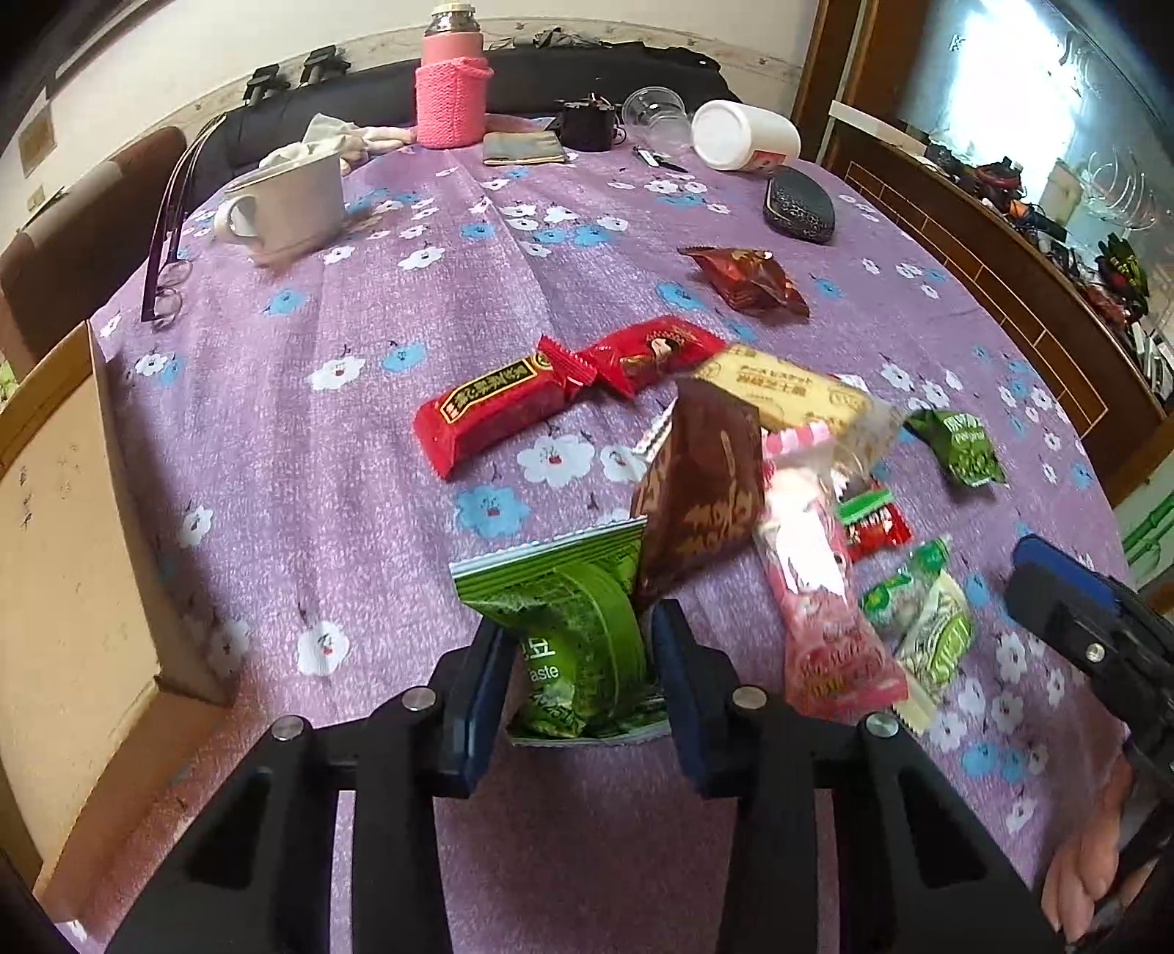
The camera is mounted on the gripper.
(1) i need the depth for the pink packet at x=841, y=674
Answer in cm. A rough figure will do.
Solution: 11 cm.
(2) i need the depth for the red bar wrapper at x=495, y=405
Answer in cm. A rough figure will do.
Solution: 16 cm.
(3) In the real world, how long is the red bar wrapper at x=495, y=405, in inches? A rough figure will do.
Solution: 3 in.
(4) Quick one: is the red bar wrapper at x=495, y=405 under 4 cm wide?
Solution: Yes.
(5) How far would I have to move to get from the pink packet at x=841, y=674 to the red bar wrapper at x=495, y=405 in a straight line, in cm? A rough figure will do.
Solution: 14 cm.
